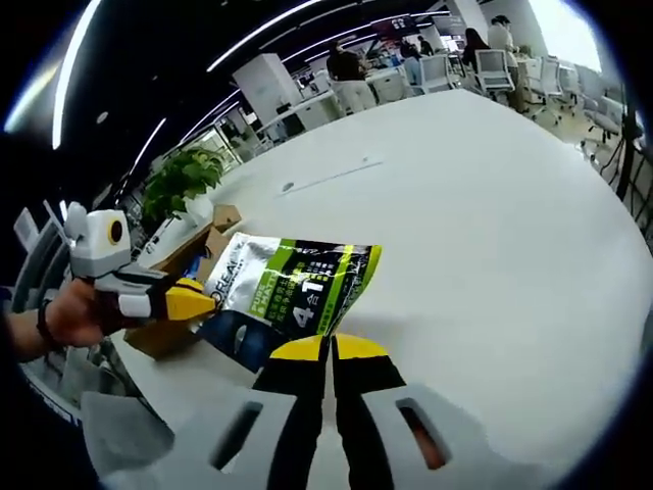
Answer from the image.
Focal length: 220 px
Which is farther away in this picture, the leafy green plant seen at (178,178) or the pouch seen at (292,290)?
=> leafy green plant
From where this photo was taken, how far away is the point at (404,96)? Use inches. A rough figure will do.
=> 84
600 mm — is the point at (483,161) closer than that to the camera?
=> Yes
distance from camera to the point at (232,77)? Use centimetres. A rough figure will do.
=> 406
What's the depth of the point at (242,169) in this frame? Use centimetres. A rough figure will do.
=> 103
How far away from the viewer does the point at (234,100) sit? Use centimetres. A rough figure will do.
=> 456
